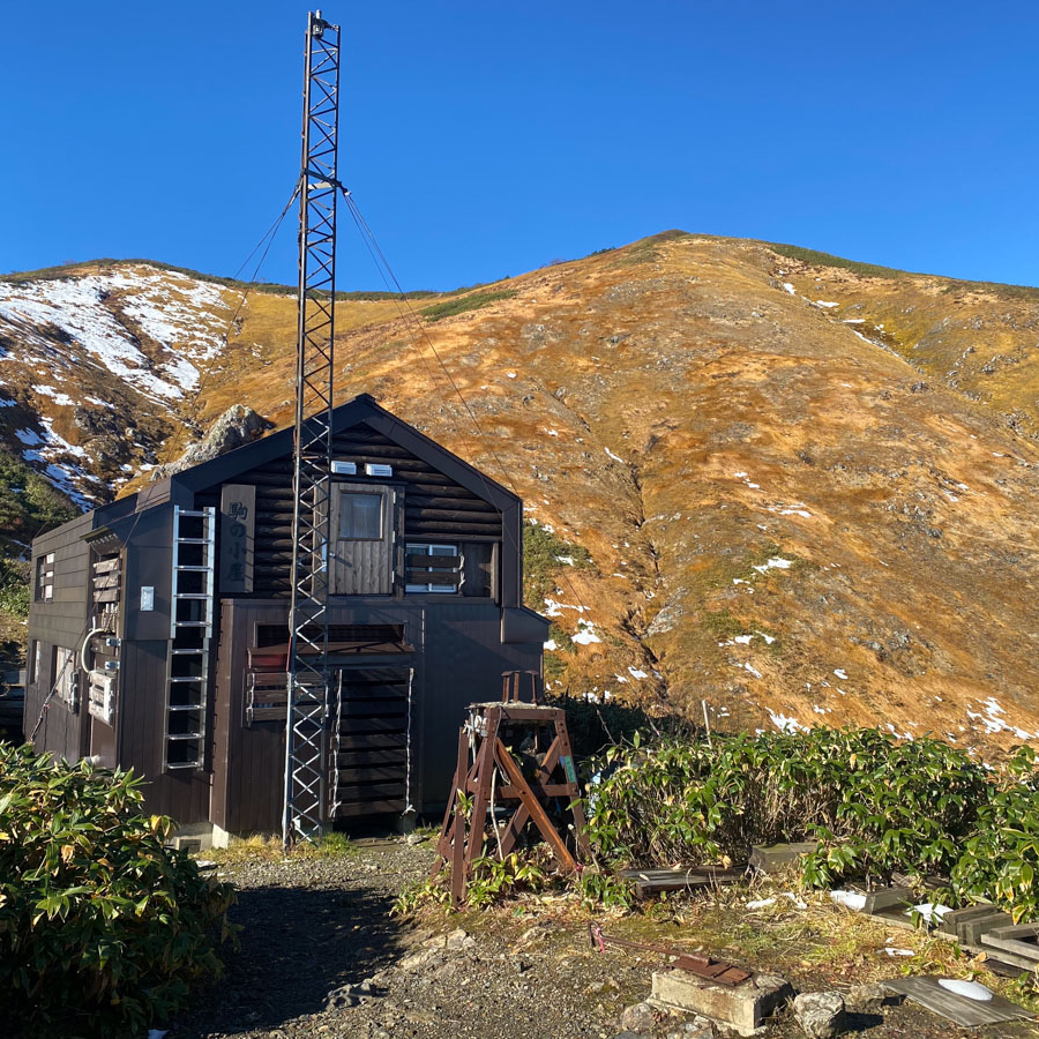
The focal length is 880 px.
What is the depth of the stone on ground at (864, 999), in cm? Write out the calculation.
Endpoints: (842, 996), (885, 996)
Real span ≈ 36.0 cm
Span in the image = 885 − 842 = 43 px
Depth = focal length × real span ÷ span in the image = 880 × 36.0 ÷ 43 = 736.7 cm
